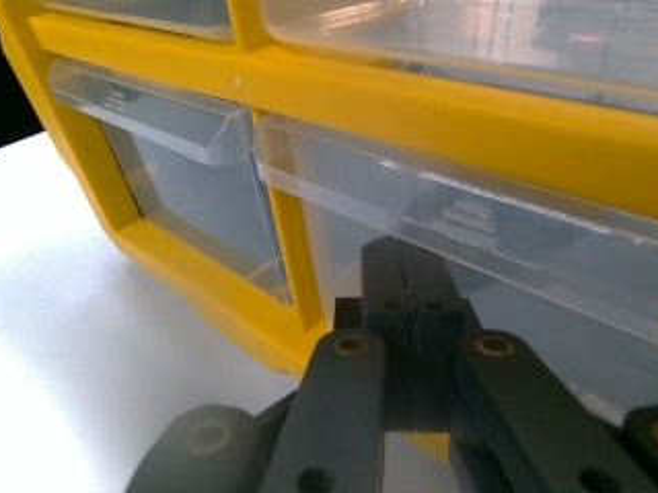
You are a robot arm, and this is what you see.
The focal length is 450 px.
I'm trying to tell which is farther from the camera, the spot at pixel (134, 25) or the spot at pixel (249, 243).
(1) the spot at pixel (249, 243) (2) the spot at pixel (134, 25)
(1)
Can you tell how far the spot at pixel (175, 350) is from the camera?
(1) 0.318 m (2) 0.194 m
(2)
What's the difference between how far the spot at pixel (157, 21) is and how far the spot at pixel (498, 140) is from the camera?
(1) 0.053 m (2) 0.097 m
(1)
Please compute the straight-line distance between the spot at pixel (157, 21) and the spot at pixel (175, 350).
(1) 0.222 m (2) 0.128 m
(2)
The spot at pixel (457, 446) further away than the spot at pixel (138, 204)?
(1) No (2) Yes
(1)
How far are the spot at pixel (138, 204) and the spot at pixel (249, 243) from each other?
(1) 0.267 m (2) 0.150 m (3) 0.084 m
(3)
